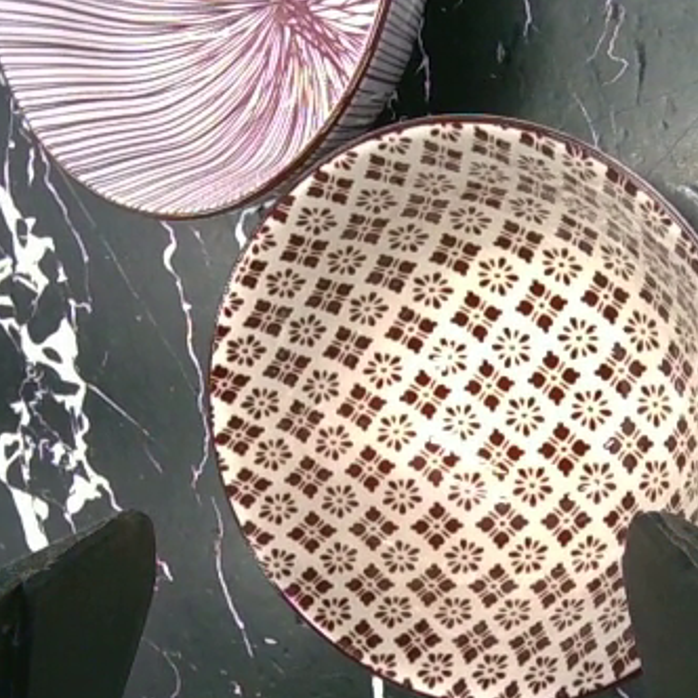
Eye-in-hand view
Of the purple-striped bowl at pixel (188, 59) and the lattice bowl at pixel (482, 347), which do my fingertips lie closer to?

Comparing the purple-striped bowl at pixel (188, 59) with the lattice bowl at pixel (482, 347), the fingertips are nearer to the lattice bowl.

